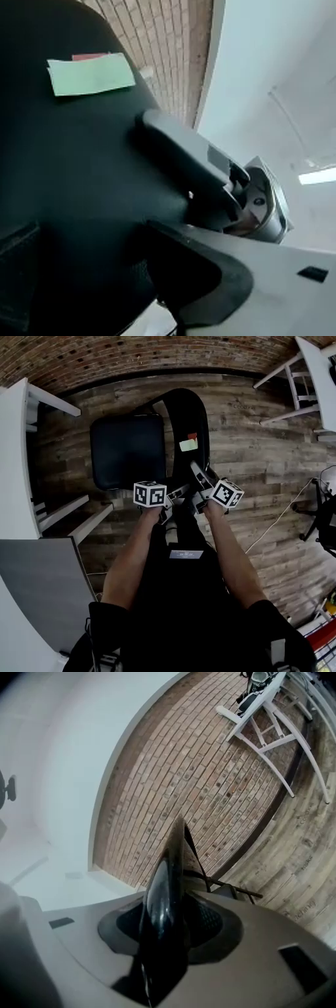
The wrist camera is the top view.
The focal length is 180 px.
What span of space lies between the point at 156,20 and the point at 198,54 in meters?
0.559

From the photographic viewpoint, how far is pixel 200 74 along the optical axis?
62.50 inches

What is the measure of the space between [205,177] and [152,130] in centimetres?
4.6

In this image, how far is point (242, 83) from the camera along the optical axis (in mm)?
1891

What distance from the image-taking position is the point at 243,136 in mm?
3773

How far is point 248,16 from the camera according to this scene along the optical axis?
928 mm

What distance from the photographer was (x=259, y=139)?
11.887 feet

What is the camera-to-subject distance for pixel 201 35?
1101 millimetres

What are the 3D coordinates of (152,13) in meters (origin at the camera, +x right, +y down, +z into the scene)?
(-0.015, -0.761, 0.759)

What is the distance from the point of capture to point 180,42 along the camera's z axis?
3.522 ft

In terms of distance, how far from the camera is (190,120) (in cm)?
272.2

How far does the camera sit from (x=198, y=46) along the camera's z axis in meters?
1.192

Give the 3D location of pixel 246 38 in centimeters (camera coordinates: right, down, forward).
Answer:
(61.3, -83.5, 114.8)

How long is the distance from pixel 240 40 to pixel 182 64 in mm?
448

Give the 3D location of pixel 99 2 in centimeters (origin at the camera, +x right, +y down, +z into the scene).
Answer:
(-22.3, -69.2, 54.9)
